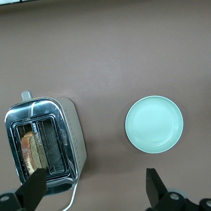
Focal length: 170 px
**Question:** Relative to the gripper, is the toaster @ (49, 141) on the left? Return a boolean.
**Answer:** true

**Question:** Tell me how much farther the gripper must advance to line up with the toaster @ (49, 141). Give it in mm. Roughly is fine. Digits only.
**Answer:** 295

